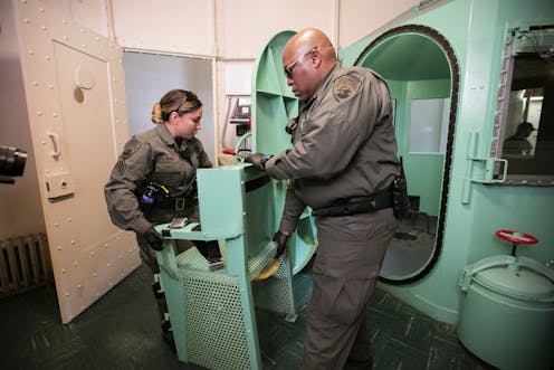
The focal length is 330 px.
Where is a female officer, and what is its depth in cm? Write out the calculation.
Position in the image: (162, 181)
Edges: (164, 338), (173, 89)
Size in the image = √((173 - 164)² + (338 - 89)²) = 249 px
Physical size ≈ 149.0 cm
Distance from the camera = focal length × physical size / size in the image = 330 × 149.0 / 249 = 197.5 cm
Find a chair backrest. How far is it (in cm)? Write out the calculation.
Position in the image: (237, 205)
Edges: (203, 169), (269, 240)
Size in the image = √((269 - 203)² + (240 - 169)²) = 97 px
Physical size ≈ 48.3 cm
Distance from the camera = focal length × physical size / size in the image = 330 × 48.3 / 97 = 164.3 cm
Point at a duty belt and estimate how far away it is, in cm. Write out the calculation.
Position in the image: (356, 205)
Edges: (312, 214), (391, 198)
Size in the image = √((391 - 312)² + (214 - 198)²) = 81 px
Physical size ≈ 38.7 cm
Distance from the camera = focal length × physical size / size in the image = 330 × 38.7 / 81 = 157.7 cm
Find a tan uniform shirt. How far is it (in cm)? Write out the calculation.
Position in the image: (338, 143)
Edges: (287, 230), (378, 75)
Size in the image = √((378 - 287)² + (230 - 75)²) = 180 px
Physical size ≈ 81.4 cm
Distance from the camera = focal length × physical size / size in the image = 330 × 81.4 / 180 = 149.2 cm
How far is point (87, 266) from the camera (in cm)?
254.5
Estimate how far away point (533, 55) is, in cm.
196.3
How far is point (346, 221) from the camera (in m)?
1.578
